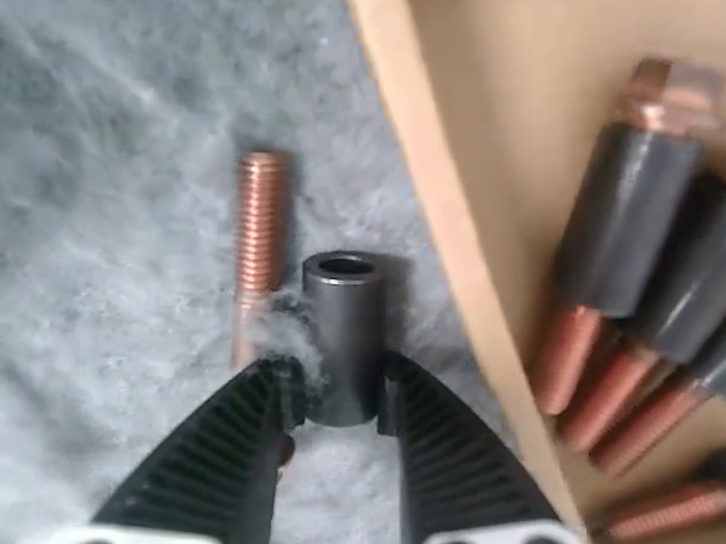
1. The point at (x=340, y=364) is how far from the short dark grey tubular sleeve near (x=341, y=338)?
0.7 cm
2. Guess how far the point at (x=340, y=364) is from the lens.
11.6 cm
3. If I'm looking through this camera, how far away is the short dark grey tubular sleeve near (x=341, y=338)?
11.4 cm
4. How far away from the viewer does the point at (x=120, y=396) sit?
13.2 cm
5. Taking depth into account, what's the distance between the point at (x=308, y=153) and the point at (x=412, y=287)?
3.9 cm
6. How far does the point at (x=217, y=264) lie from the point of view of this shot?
12.4 cm
